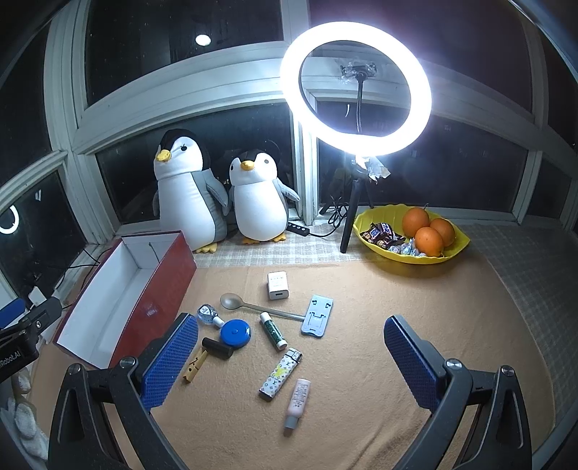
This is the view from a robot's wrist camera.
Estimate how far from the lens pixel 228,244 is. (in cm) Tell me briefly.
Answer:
The depth is 54.4cm.
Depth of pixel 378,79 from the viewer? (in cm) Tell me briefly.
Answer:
Depth: 33.7cm.
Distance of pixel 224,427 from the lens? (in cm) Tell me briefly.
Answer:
Maybe 22.3cm.
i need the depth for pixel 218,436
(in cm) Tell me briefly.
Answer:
21.2cm, roughly.
